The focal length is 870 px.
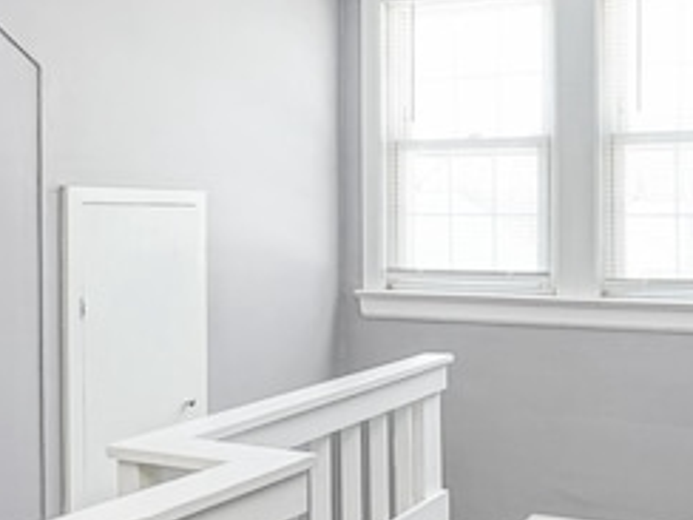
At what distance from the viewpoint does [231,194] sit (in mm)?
3563

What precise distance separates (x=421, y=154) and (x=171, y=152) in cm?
117

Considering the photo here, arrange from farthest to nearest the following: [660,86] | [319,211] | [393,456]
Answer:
[319,211] > [660,86] > [393,456]

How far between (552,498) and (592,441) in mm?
298

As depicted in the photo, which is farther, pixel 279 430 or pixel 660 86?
pixel 660 86

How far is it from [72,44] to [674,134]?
216 cm

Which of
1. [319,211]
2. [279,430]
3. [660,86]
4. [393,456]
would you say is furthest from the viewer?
[319,211]

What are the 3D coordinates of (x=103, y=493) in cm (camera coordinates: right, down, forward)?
(-74, 74, 305)

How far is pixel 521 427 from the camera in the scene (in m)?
3.64

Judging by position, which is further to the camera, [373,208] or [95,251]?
[373,208]

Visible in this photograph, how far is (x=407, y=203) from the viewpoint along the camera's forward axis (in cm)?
403

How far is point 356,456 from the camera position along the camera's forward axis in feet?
7.75

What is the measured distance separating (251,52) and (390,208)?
0.93 meters

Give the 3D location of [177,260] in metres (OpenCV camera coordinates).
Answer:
(-0.56, 0.00, 3.28)

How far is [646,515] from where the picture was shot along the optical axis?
10.9 ft

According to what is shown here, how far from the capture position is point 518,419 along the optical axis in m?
3.64

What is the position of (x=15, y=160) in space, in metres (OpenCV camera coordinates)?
(-0.92, -0.29, 2.78)

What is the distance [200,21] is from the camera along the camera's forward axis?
3.39 m

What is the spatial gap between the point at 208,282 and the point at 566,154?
4.91 ft

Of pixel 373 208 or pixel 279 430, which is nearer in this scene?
pixel 279 430

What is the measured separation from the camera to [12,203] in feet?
9.11

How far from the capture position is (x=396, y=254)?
4061 millimetres

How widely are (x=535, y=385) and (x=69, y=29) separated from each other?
215 cm
